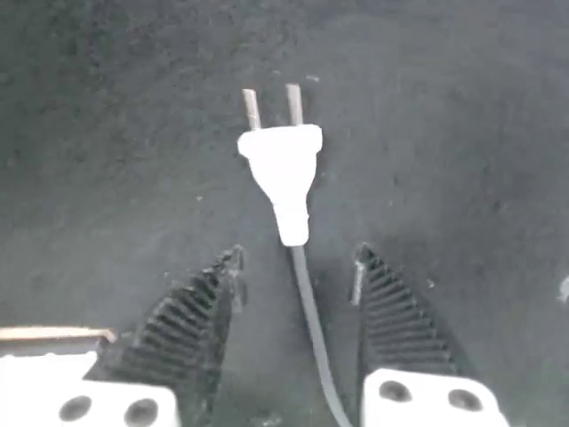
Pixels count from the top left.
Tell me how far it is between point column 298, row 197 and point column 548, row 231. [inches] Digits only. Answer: 3.8
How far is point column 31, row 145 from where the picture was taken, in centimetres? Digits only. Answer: 12.6
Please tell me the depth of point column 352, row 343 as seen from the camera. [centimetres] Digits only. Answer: 16.0
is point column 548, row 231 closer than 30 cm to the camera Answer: yes
